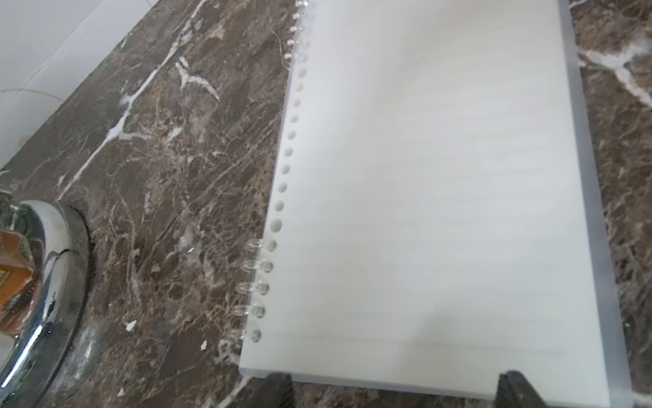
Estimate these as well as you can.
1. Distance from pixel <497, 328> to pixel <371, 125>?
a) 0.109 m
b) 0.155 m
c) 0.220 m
a) 0.109 m
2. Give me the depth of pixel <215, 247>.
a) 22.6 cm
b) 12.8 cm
a) 22.6 cm
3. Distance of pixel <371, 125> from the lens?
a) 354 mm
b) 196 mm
b) 196 mm
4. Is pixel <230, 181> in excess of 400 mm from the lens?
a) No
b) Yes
a) No
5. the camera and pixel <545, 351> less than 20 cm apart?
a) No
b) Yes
b) Yes
